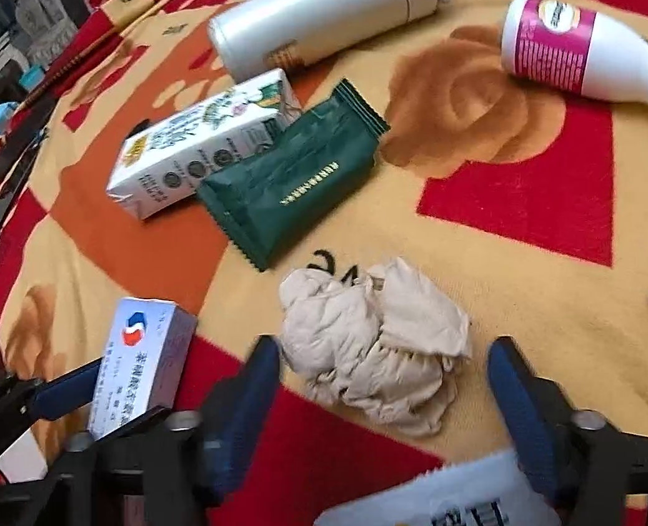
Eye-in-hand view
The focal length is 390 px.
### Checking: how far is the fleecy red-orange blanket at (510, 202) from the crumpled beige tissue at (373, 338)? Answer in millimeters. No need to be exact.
91

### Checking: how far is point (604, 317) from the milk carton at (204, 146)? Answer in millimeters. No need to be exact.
201

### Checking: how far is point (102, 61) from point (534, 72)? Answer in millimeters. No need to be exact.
617

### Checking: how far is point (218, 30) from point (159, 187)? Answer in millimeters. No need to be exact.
106

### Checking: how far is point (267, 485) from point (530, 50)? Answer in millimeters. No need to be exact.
232

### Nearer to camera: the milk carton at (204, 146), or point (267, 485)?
point (267, 485)

